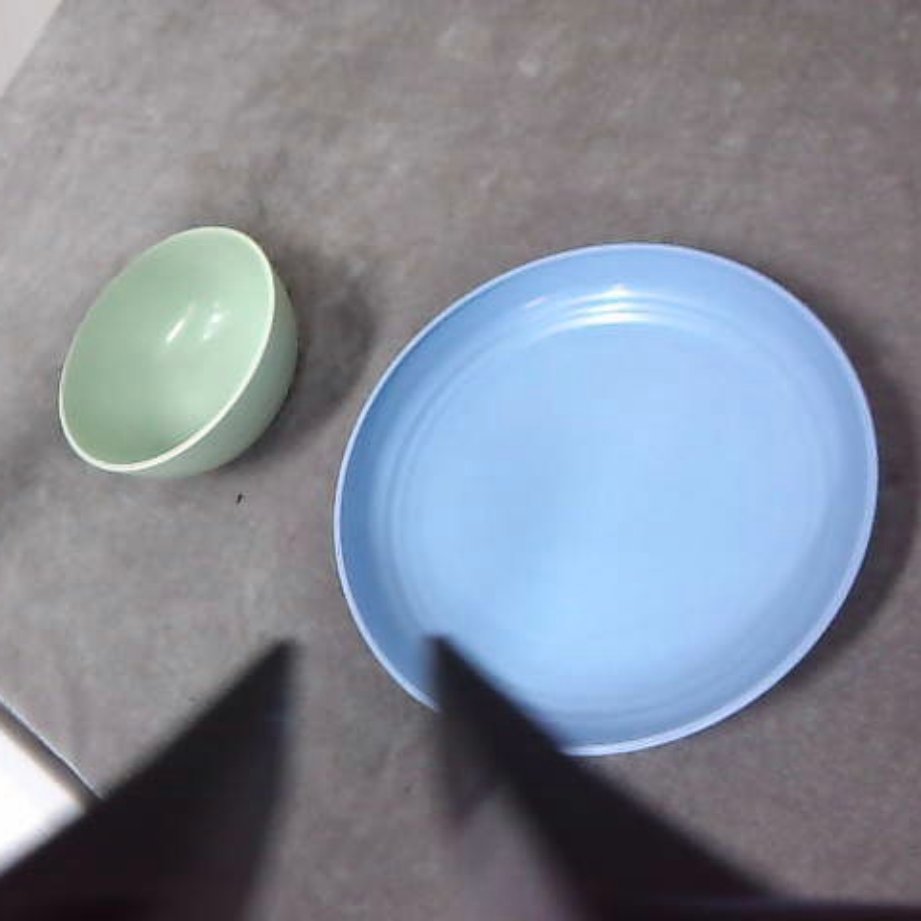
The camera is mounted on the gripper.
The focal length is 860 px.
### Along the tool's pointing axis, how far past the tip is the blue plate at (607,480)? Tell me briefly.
8.0 inches ahead.

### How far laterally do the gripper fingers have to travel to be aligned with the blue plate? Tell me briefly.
From here, 3.8 inches right.

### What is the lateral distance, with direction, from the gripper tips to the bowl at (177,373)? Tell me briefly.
About 4.0 inches left, I think.

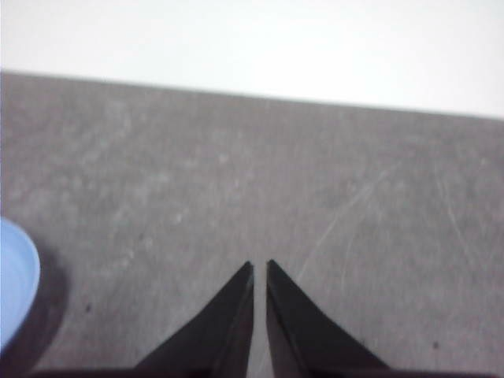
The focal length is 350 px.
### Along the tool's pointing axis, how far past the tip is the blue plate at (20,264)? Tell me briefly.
4.8 inches ahead.

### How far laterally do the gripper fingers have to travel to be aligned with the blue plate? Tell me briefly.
From here, 7.0 inches left.

